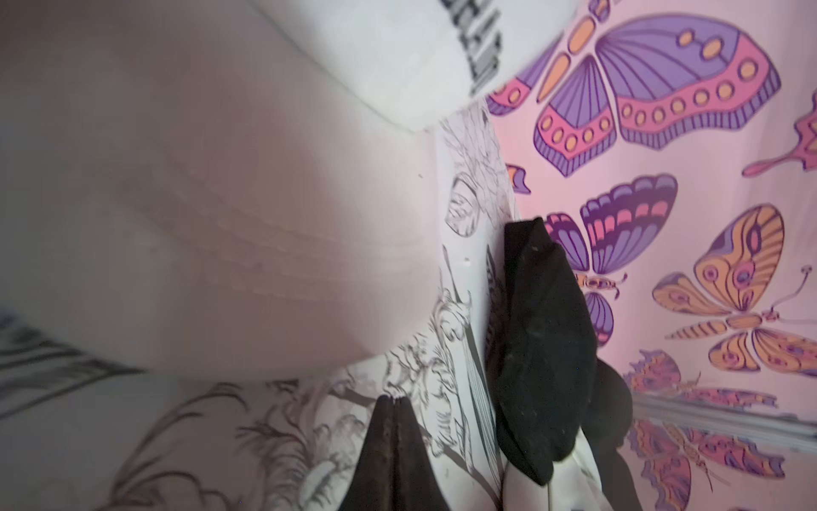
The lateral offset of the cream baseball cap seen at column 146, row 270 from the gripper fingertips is 6 cm to the left.
